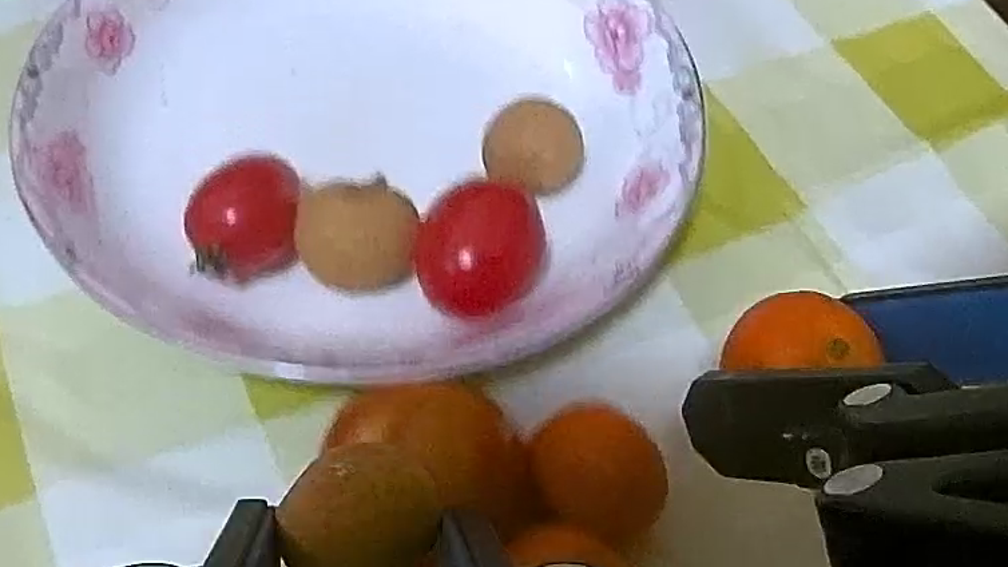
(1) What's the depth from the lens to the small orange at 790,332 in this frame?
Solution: 16.4 cm
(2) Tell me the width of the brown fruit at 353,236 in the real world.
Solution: 2.8 cm
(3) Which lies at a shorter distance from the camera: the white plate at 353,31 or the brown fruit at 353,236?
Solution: the brown fruit
